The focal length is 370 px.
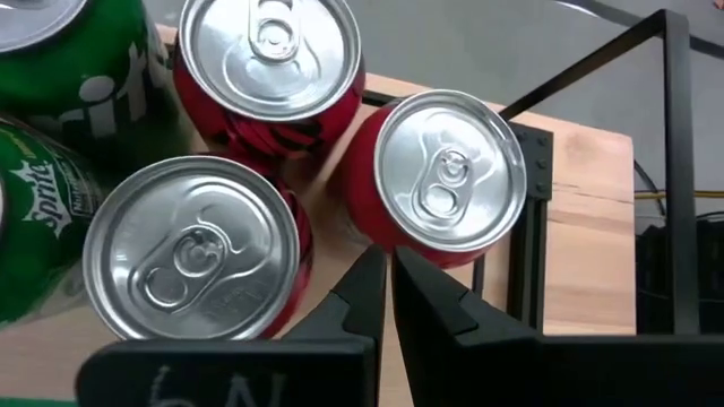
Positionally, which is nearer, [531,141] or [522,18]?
[531,141]

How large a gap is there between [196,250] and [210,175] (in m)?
0.021

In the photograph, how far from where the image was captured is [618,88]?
1.471 metres

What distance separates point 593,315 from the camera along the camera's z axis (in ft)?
1.043

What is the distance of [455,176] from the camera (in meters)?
0.157

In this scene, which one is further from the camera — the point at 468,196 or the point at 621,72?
the point at 621,72

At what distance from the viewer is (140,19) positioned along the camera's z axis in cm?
12.3

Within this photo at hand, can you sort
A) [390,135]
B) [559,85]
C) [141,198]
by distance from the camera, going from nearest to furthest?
[141,198]
[390,135]
[559,85]

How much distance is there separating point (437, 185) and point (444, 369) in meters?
0.100

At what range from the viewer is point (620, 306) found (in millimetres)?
327

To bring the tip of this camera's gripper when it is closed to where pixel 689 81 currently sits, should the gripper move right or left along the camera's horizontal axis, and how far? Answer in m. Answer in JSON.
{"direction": "right", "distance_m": 0.108}

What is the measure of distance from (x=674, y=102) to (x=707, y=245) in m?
1.408

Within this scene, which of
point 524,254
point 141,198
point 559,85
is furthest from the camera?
point 524,254

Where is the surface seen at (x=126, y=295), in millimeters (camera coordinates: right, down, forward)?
(-60, 24, 94)

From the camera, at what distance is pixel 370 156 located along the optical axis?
0.154 meters

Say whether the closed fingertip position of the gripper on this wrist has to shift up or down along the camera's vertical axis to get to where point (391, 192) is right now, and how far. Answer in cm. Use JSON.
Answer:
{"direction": "up", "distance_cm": 2.3}

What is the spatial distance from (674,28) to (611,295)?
26.6 centimetres

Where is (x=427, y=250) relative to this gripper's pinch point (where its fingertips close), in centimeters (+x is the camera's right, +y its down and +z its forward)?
(1.6, 0.1, 3.8)

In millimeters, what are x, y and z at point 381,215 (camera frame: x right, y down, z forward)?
(9, 5, 151)

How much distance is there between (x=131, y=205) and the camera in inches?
3.83

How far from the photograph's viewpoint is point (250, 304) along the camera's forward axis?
0.100 meters

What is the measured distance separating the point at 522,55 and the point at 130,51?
1516 mm

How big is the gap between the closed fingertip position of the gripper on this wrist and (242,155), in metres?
0.061

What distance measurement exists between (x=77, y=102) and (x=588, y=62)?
20.8cm

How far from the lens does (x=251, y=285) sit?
10.1cm

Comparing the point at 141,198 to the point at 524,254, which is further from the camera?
the point at 524,254

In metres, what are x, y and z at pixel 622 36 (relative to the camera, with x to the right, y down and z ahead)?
(0.111, -0.070, 0.154)
